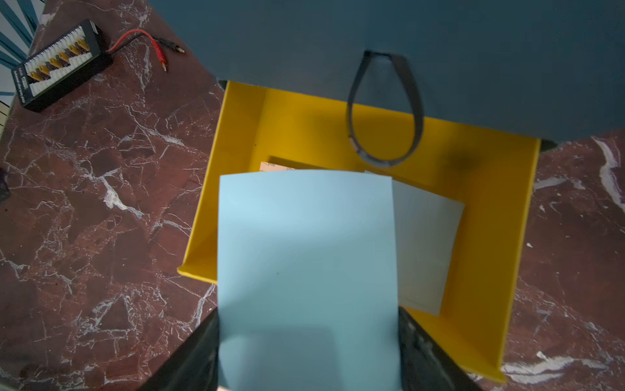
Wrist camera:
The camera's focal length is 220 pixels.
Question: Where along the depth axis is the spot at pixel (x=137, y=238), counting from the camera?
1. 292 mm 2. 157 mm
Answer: 1

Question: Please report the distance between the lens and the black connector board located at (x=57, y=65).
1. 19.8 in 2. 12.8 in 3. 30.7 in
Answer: 2

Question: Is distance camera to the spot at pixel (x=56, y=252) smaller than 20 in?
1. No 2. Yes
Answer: 2

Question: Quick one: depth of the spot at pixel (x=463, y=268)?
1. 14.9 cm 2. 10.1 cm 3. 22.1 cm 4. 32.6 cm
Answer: 1

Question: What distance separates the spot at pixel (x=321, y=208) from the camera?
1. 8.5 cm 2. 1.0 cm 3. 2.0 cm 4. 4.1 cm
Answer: 1

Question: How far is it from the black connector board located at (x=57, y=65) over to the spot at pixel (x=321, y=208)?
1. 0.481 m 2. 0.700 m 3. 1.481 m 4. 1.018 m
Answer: 1

